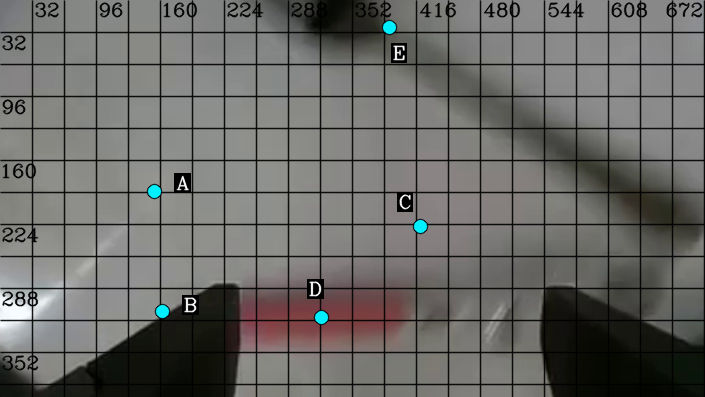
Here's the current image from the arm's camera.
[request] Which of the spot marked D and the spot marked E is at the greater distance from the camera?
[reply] the spot marked D
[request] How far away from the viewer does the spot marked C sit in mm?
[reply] roughly 244 millimeters
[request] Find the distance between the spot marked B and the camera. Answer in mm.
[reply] roughly 274 millimeters
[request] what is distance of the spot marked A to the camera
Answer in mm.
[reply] roughly 254 millimeters
